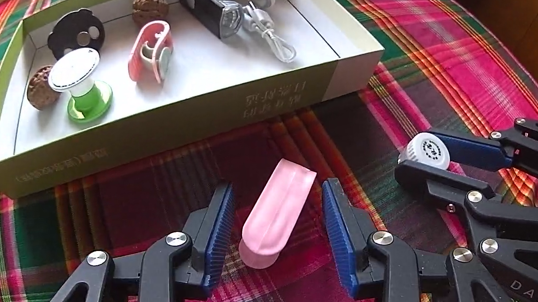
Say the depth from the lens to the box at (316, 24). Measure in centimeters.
From the lens, the box at (316, 24) is about 20.8 cm away.
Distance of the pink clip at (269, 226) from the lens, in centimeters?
The distance between the lens and the pink clip at (269, 226) is 10.0 cm.
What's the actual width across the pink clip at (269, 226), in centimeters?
Measured across, the pink clip at (269, 226) comes to 1.8 cm.
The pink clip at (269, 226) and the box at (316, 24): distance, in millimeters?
A string stretched from the pink clip at (269, 226) to the box at (316, 24) would measure 163 mm.
